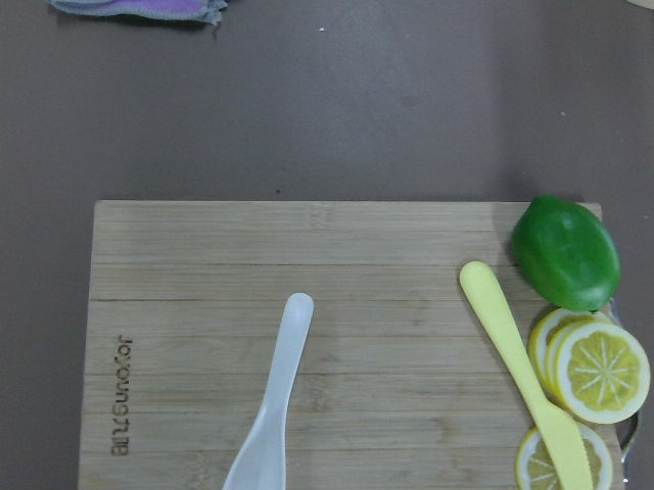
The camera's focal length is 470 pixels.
(1) Give the depth of the surface at (x=318, y=336) relative to the camera.
[A] 29.5 cm
[B] 52.9 cm
[C] 9.2 cm
[D] 16.5 cm
Solution: A
(2) The surface at (x=533, y=412) from the surface at (x=232, y=81), distance?
[A] 29.3 cm
[B] 63.6 cm
[C] 138.0 cm
[D] 299.7 cm
Solution: A
(3) distance from camera to the surface at (x=639, y=167)?
[A] 18.1 cm
[B] 33.3 cm
Solution: B
(4) Let me know whether the surface at (x=533, y=412) is farther from the camera than 17 cm.
[A] Yes
[B] No
Solution: A
(5) distance from the surface at (x=332, y=125) to the surface at (x=639, y=167)?
[A] 45.3 cm
[B] 21.9 cm
Solution: B
(6) At what distance from the camera does the surface at (x=232, y=81) appear?
[A] 33.2 cm
[B] 16.8 cm
[C] 4.3 cm
[D] 8.5 cm
Solution: A
(7) For my depth test, please say which of the surface at (x=332, y=125) and the surface at (x=584, y=239) is the farther object.
[A] the surface at (x=332, y=125)
[B] the surface at (x=584, y=239)
Solution: A
(8) How far away does the surface at (x=308, y=429) sit from the point where this was shot?
[A] 8.7 cm
[B] 28.7 cm
[C] 15.8 cm
Solution: B
